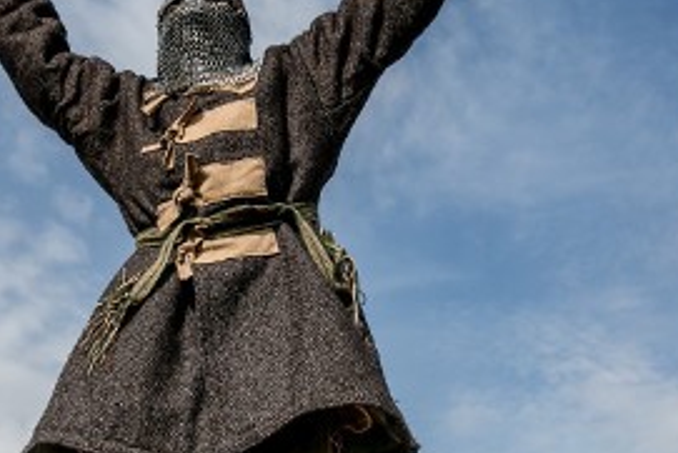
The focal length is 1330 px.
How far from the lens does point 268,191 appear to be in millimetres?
4026

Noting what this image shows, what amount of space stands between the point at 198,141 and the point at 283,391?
0.86m

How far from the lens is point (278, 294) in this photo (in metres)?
3.87

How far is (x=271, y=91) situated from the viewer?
4108 millimetres

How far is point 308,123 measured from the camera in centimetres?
410

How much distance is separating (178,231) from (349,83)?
707mm

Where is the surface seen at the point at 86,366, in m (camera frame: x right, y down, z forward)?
(-0.74, 0.41, 3.85)

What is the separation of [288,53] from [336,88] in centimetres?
21

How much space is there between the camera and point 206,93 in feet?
13.8

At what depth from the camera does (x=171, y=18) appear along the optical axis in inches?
175

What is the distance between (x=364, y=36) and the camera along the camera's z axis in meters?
4.14

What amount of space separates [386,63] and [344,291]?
29.2 inches

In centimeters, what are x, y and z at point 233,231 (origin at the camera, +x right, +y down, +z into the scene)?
(-32, 1, 398)

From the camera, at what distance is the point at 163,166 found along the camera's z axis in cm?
407

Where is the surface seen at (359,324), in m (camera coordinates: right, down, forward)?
(0.06, 0.29, 3.93)

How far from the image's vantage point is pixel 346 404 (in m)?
3.64

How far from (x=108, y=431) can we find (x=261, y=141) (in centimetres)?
101

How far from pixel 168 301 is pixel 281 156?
57cm
